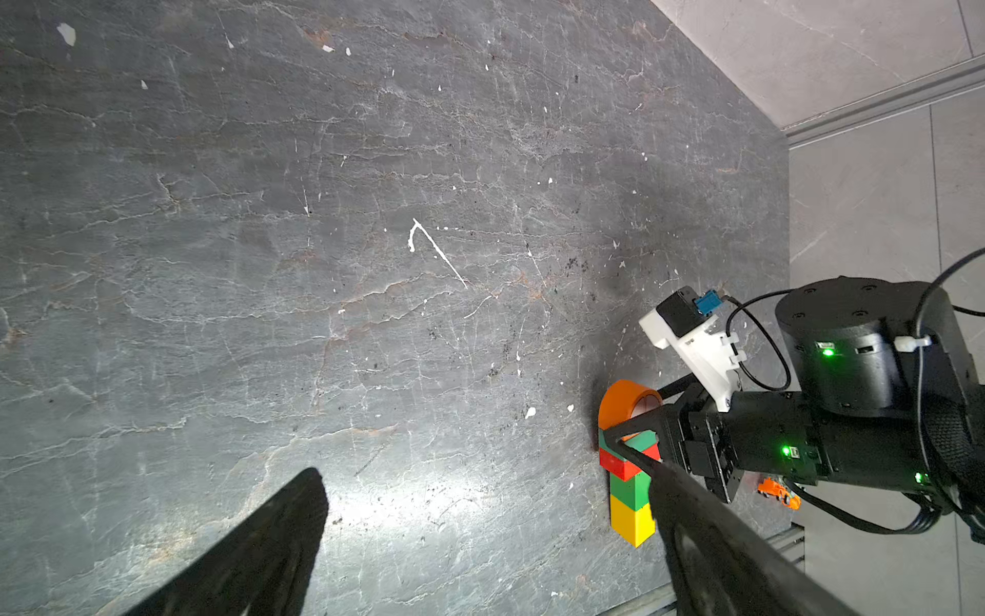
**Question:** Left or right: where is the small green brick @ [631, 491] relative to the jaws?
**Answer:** Right

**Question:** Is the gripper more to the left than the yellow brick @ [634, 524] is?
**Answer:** Yes

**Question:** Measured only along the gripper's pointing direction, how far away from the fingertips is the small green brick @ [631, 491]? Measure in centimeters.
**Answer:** About 16.4 cm

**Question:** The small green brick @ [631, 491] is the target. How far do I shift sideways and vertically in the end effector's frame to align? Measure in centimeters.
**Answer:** 14.1 cm right, 23.3 cm down

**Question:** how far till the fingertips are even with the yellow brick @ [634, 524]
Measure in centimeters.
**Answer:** About 15.0 cm

